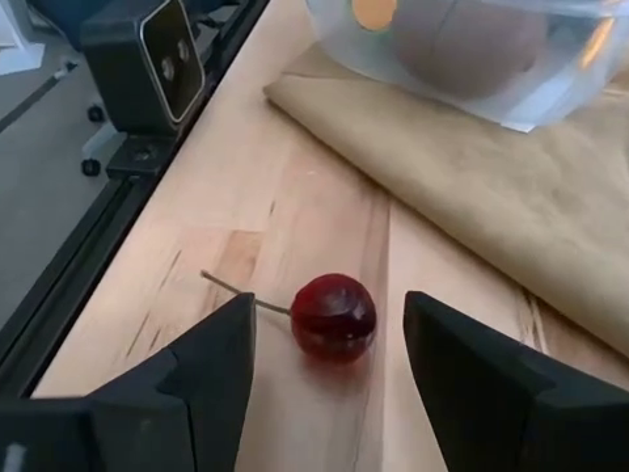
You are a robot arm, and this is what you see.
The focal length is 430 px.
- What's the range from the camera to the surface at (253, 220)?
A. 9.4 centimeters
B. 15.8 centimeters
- B
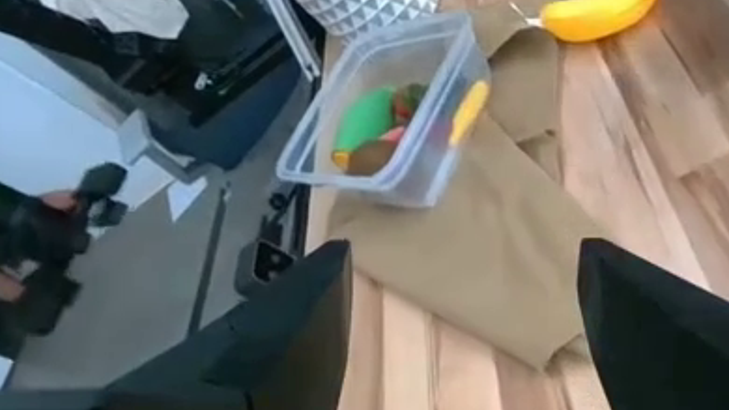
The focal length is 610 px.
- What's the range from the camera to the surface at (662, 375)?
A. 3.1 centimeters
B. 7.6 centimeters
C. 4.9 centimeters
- B
